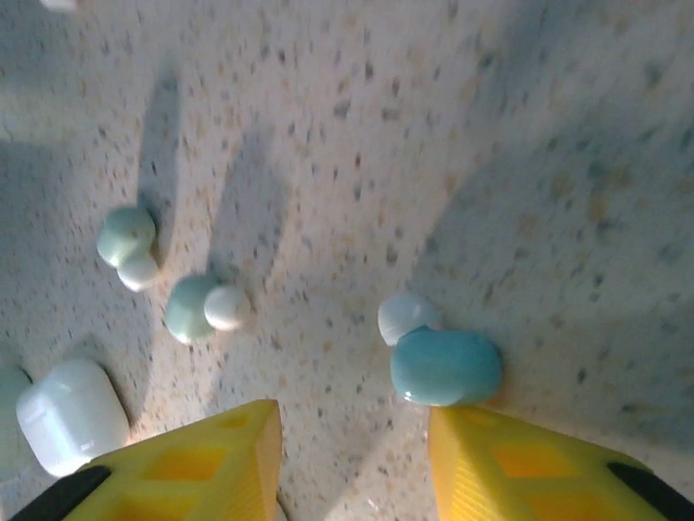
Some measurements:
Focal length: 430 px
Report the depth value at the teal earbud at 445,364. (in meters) about 0.085 meters
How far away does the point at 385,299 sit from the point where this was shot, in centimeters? about 9.8 centimeters
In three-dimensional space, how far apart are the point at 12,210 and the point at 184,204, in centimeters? about 12.6 centimeters
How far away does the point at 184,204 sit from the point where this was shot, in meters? about 0.129 meters
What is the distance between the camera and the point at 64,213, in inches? about 6.7 inches
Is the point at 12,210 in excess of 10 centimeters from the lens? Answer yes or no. yes
